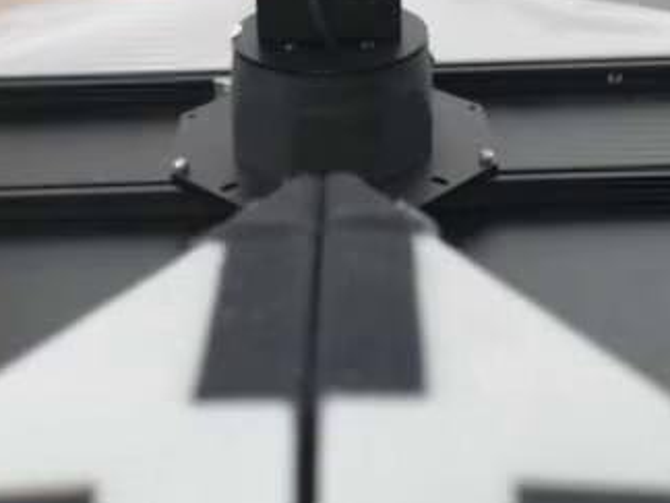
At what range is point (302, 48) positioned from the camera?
766 millimetres

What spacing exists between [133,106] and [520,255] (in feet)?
1.14

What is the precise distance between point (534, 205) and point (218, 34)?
1.090ft

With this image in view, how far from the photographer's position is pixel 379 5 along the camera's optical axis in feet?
2.42

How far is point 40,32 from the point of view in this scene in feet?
3.42

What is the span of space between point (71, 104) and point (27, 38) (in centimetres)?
10.3

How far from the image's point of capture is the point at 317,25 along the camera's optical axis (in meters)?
0.75

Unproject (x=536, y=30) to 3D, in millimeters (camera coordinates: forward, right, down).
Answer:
(1058, 162, -178)

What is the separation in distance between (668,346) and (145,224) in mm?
325

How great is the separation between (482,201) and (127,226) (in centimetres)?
22.1

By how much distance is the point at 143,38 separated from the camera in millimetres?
1037

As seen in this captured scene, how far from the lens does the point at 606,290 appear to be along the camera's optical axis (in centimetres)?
73.3

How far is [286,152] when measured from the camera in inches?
30.51

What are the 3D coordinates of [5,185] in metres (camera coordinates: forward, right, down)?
(0.842, -0.212, -0.043)

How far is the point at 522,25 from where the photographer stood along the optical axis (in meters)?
1.07

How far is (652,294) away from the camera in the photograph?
0.73 m

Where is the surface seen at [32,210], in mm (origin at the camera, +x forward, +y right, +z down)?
(831, -192, -26)

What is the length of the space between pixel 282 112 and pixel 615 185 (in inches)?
8.53
